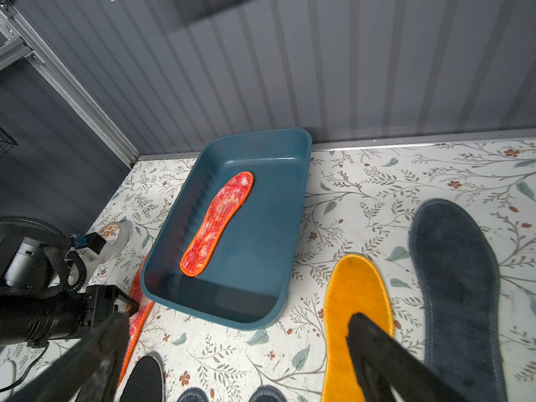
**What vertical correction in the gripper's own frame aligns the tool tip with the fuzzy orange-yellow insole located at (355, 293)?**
Down by 15.8 centimetres.

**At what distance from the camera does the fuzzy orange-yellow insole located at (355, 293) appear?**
Approximately 30.5 centimetres.

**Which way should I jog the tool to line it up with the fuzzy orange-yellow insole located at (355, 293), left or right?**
Right.

